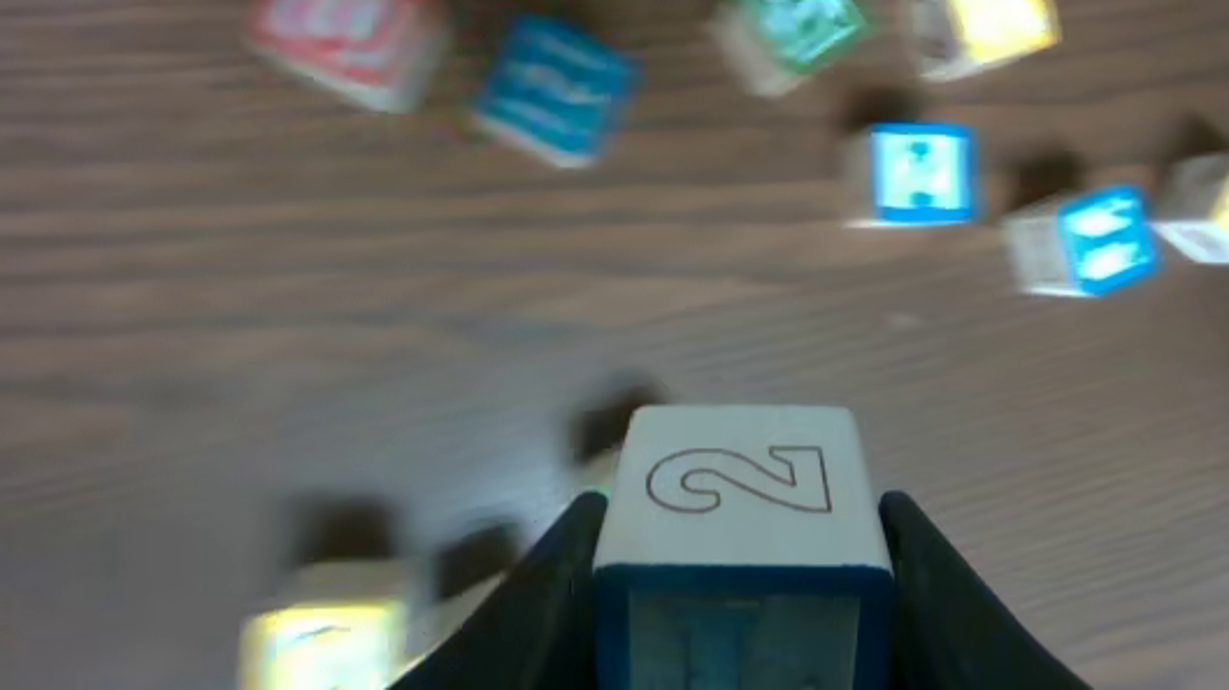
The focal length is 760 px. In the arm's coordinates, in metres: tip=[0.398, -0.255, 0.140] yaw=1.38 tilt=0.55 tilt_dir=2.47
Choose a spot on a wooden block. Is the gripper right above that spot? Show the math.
Wooden block: at (735, 479)
Where the gripper would land: (719, 539)
Offset right in the image ≈ 0.000 m
Offset up in the image ≈ 0.009 m
Image right, in the arm's axes = (cos(yaw), sin(yaw)) = (cos(1.38), sin(1.38)) = (0.190, 0.982)
Image up, in the arm's axes = (-sin(yaw), cos(yaw)) = (-0.982, 0.190)
Move = offset right * image right + offset up * image up = 0.000 * (0.190, 0.982) + 0.009 * (-0.982, 0.190) = (-0.009, 0.002) m
Goal = tip + move = (0.398, -0.255) + (-0.009, 0.002) = (0.389, -0.253) m
Distance to move = sqrt((-0.009)^2 + 0.002^2) = 0.009 m
Lined up (within 0.02 m)? 0.009 < 0.02, so yes
